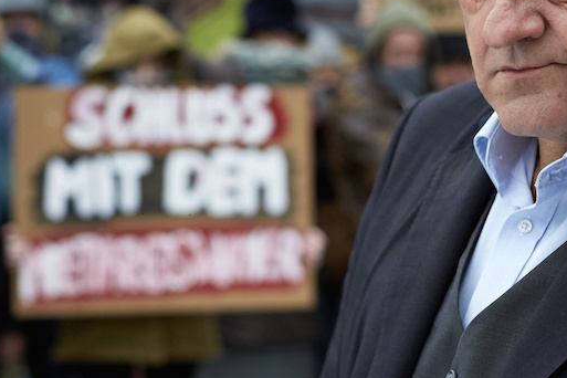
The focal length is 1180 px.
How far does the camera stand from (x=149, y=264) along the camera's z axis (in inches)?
169

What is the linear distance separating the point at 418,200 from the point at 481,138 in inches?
8.1

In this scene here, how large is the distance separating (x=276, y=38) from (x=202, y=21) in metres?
6.50

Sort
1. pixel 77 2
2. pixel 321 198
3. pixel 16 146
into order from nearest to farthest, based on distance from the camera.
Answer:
pixel 16 146
pixel 321 198
pixel 77 2

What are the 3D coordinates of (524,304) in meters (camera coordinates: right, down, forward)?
(0.31, 0.15, 1.52)

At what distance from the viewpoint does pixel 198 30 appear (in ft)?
38.7

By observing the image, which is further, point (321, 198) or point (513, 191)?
point (321, 198)

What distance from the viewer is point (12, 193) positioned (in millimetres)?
4358

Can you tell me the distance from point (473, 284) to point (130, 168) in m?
2.76

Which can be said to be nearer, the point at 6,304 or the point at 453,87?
the point at 453,87

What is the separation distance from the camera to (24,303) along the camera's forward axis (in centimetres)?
421

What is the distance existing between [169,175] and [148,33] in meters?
0.60

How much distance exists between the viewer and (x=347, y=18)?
1187 cm

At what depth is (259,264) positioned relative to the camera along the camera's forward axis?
14.2ft

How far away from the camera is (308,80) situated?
17.6 feet

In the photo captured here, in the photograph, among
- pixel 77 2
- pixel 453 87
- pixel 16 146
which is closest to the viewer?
pixel 453 87

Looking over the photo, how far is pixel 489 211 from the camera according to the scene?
1.76m

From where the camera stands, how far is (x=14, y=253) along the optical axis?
165 inches

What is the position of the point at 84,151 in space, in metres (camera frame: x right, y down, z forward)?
(-0.70, -0.13, 4.28)

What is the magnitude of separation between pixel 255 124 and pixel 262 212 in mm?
334

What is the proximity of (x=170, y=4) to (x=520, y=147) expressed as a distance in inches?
401

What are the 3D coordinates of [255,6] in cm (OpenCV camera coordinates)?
(-13, -84, 546)

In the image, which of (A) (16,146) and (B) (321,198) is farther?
(B) (321,198)
